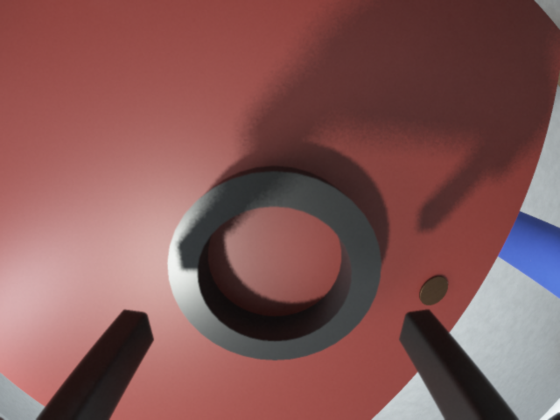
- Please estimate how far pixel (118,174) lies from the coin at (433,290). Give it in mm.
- Looks like 208 mm.
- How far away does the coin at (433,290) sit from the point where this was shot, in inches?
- About 6.3 in from the camera.
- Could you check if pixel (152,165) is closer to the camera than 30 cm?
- yes
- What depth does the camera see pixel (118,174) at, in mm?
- Roughly 140 mm.
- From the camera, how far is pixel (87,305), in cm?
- Pixel (87,305) sits about 16.4 cm away.
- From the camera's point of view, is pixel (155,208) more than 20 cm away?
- no
